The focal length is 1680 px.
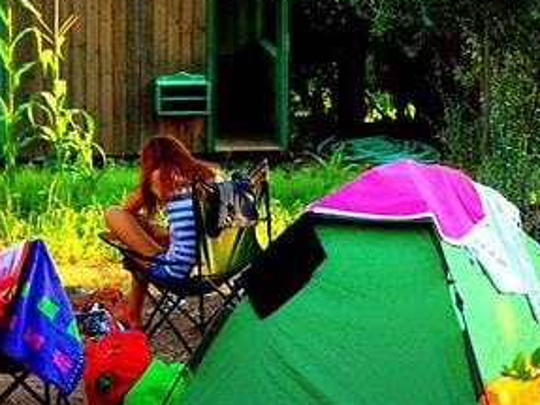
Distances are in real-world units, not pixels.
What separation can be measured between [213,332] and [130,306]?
5.69 ft

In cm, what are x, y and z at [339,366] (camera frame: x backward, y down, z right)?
(-706, 69, 29)

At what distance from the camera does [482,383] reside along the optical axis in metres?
6.88

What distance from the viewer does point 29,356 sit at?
22.6 ft

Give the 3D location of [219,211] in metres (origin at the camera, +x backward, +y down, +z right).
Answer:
(-8.29, 0.05, -0.25)

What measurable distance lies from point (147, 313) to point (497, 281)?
2737mm

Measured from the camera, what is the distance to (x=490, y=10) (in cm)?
1143

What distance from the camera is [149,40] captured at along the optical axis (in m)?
14.7

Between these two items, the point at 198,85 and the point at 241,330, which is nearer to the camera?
the point at 241,330

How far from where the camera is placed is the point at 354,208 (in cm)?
731

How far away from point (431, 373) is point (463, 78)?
467 cm

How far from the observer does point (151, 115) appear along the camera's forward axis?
14763 millimetres

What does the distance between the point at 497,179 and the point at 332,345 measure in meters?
3.48

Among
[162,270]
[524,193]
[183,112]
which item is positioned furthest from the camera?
[183,112]

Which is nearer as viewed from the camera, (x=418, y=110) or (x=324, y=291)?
(x=324, y=291)

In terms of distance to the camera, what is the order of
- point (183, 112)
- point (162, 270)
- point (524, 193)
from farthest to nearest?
point (183, 112)
point (524, 193)
point (162, 270)

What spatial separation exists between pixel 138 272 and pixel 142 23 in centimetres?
653

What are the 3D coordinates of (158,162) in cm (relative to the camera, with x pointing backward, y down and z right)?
(-861, -20, -57)

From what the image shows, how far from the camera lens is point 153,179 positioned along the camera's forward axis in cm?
863

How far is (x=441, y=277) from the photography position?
715 cm

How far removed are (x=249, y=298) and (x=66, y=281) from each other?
2.79 metres

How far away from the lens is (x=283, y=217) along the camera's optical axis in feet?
37.2
